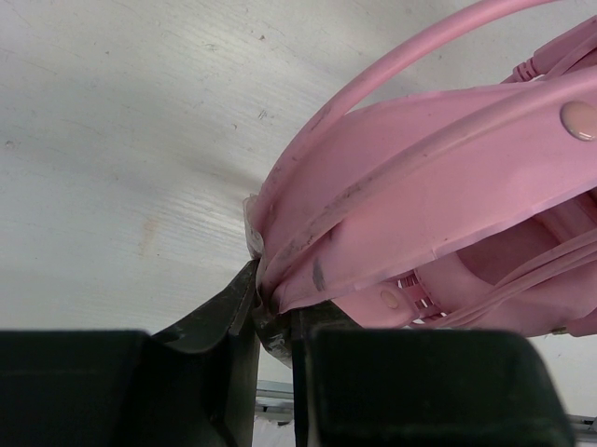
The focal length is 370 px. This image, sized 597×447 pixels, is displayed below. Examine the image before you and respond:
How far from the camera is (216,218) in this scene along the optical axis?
0.253 metres

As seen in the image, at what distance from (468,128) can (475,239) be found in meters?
0.029

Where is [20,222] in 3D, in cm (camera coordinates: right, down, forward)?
(-16.1, -0.3, 21.4)

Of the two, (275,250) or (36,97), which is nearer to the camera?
(275,250)

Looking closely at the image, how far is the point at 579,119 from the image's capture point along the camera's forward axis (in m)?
0.097

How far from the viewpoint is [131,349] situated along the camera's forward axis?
0.125 feet

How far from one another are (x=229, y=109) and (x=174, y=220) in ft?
0.265

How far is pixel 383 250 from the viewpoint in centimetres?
9.1

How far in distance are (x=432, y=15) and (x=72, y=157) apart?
25.3 centimetres

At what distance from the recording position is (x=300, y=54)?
0.762 ft

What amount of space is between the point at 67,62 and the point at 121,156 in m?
0.055

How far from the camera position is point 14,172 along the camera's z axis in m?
0.205

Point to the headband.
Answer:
(420,177)

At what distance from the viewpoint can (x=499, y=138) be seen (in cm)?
9.4

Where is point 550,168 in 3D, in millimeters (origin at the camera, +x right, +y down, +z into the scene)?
(67, -15, 93)

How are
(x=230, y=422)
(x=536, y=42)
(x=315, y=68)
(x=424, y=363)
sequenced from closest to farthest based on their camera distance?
(x=424, y=363), (x=230, y=422), (x=315, y=68), (x=536, y=42)

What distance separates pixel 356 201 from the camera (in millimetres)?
91

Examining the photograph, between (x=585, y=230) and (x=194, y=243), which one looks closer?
(x=585, y=230)
